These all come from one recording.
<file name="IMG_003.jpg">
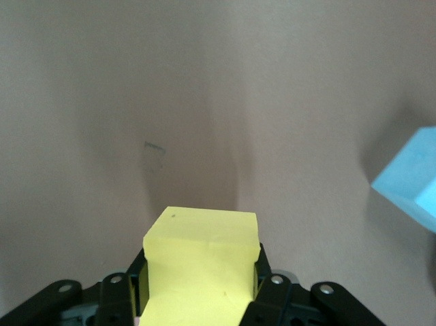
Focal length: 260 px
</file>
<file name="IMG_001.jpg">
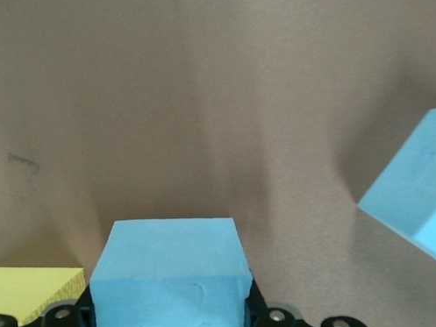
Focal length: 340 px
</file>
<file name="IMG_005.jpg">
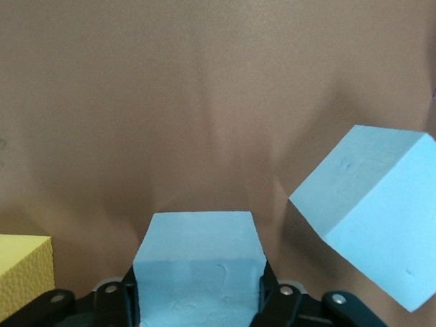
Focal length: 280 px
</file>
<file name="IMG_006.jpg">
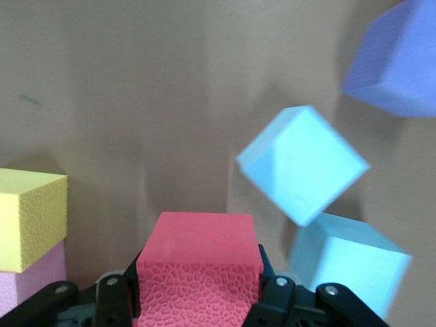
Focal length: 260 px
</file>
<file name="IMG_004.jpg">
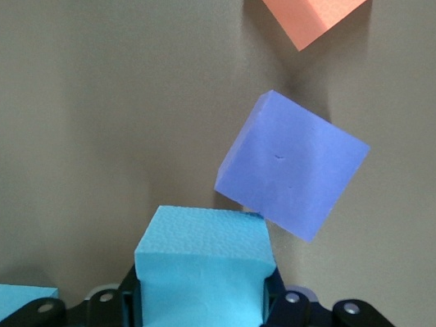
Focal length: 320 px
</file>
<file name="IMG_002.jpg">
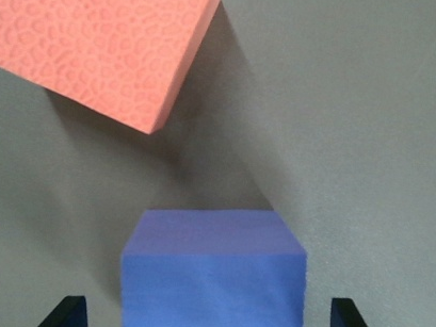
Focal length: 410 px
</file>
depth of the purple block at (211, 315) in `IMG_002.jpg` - 0.13 meters
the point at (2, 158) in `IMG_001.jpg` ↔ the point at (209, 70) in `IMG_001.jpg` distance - 0.13 meters
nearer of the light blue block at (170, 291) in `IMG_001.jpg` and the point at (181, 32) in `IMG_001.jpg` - the light blue block at (170, 291) in `IMG_001.jpg`
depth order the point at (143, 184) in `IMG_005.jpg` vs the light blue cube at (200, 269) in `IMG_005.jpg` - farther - the point at (143, 184) in `IMG_005.jpg`
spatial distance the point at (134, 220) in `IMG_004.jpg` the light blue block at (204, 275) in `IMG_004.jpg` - 0.12 meters
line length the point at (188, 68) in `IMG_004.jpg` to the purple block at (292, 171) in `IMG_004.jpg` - 0.10 meters
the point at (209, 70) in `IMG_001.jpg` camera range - 0.18 meters
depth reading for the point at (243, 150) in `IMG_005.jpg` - 0.17 meters
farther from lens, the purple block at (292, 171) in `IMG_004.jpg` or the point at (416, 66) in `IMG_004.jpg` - the point at (416, 66) in `IMG_004.jpg`
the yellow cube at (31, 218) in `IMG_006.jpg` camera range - 0.20 meters
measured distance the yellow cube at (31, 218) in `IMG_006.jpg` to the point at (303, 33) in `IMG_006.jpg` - 0.26 meters
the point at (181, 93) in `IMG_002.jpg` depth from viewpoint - 0.18 meters
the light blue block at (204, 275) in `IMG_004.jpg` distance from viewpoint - 0.13 meters
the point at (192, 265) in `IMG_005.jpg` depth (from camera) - 0.12 meters
